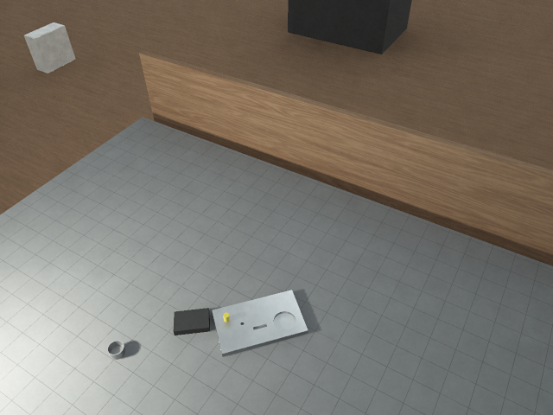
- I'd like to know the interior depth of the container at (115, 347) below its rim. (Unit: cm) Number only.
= 1.5
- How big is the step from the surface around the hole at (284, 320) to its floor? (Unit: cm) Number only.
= 0.6
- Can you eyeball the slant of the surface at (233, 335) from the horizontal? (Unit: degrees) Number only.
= 0
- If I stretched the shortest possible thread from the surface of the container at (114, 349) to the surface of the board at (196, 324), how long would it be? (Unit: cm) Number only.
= 9.4
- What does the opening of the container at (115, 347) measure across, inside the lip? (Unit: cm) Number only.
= 2.8
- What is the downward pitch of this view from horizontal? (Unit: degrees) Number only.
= 43
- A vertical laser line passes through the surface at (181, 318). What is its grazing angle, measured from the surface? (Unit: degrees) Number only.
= 90
